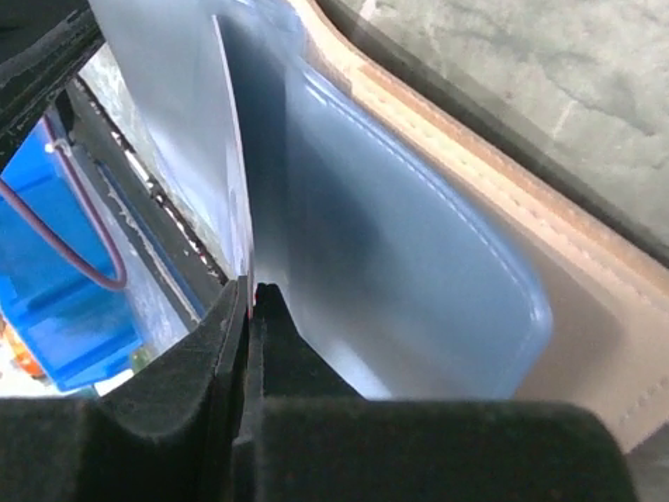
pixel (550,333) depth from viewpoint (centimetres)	9.0
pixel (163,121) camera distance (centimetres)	16.5
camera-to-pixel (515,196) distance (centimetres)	8.2
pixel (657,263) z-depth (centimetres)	7.4
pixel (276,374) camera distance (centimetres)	8.7
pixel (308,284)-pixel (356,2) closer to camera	pixel (356,2)
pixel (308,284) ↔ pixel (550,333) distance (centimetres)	6.6
